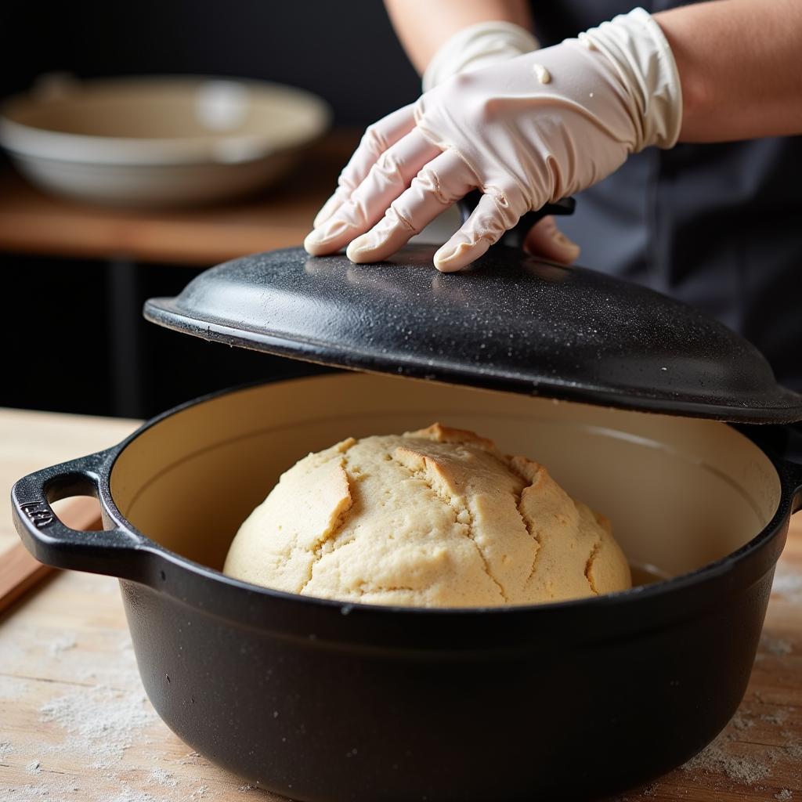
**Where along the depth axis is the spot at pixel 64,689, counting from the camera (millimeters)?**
About 684 millimeters

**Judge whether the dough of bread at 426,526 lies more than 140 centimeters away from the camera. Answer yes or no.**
No

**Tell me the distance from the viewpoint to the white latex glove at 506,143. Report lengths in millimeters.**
About 684 millimeters

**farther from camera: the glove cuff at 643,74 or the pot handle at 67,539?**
The glove cuff

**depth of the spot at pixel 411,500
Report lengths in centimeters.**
About 65.4 centimeters

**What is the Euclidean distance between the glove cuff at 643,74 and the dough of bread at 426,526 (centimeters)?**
About 23.0 centimeters

